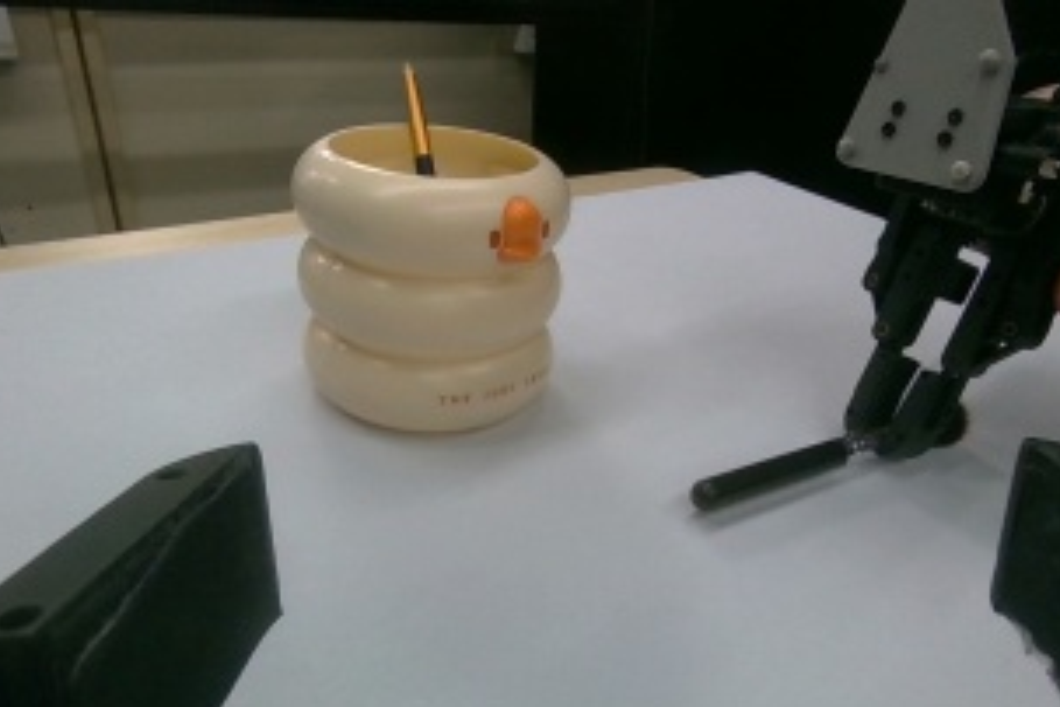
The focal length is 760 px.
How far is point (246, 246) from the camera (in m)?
0.436
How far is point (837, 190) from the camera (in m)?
1.194
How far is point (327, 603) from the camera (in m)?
0.222
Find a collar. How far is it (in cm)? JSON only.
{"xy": [862, 449], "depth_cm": 31.4}
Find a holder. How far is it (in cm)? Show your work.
Position in the image: (432, 292)
Edge pixels: (299, 276), (557, 276)
Apparent size = 557 − 299 = 258 px
True size ≈ 9.6 cm
Distance from the camera = focal length × true size ÷ apparent size = 760 × 9.6 ÷ 258 = 28.3 cm
